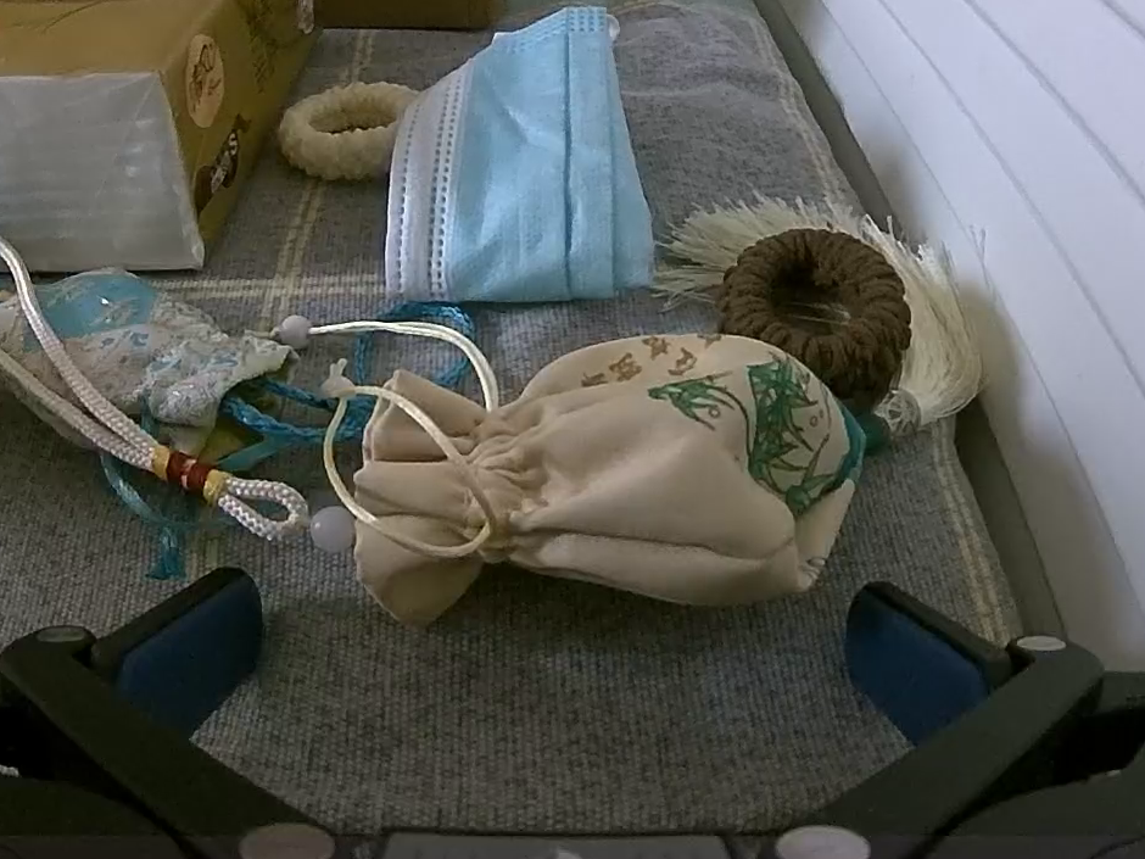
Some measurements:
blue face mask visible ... Y
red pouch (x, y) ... Red pouch not found
